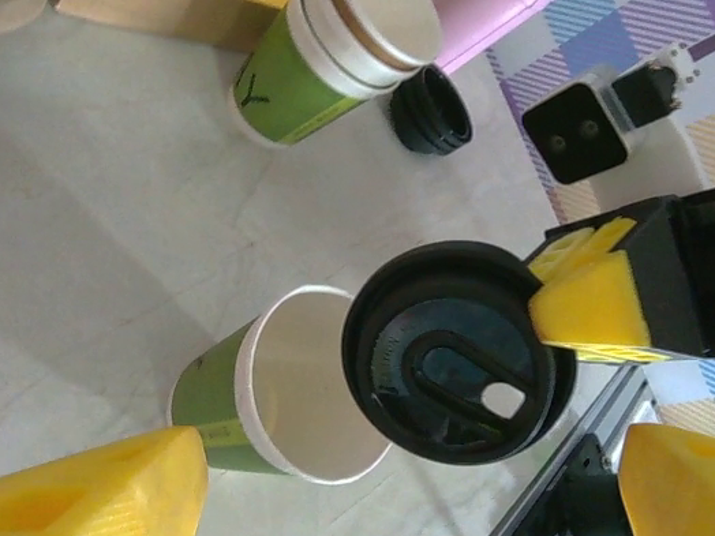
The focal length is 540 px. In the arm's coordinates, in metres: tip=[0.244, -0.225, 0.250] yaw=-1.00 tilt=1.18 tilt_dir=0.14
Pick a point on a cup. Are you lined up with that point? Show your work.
Cup: pixel (240, 393)
Spot straight below the gripper: (32, 529)
Gap right in the picture ≈ 0.034 m
Gap up in the picture ≈ 0.045 m
Picture right, in the arm's axes = (cos(yaw), sin(yaw)) = (cos(-1.00), sin(-1.00)) = (0.540, -0.841)
Picture up, in the arm's axes = (-sin(yaw), cos(yaw)) = (0.841, 0.540)
Move = gap right * picture right + gap up * picture up = 0.034 * (0.540, -0.841) + 0.045 * (0.841, 0.540) = (0.056, -0.004) m
New position = tip + move = (0.244, -0.225) + (0.056, -0.004) = (0.300, -0.229) m
Length of the move = sqrt(0.056^2 + (-0.004)^2) = 0.056 m
Lined up (within 0.02 m)? 0.056 >= 0.02, so no
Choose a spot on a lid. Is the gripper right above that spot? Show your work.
Lid: pixel (444, 353)
Spot straight below the gripper: (32, 529)
Gap right in the picture ≈ 0.072 m
Gap up in the picture ≈ 0.051 m
Picture right, in the arm's axes = (cos(yaw), sin(yaw)) = (cos(-1.00), sin(-1.00)) = (0.540, -0.841)
Picture up, in the arm's axes = (-sin(yaw), cos(yaw)) = (0.841, 0.540)
Move = gap right * picture right + gap up * picture up = 0.072 * (0.540, -0.841) + 0.051 * (0.841, 0.540) = (0.082, -0.033) m
New position = tip + move = (0.244, -0.225) + (0.082, -0.033) = (0.326, -0.258) m
Length of the move = sqrt(0.082^2 + (-0.033)^2) = 0.088 m
Lined up (within 0.02 m)? 0.088 >= 0.02, so no
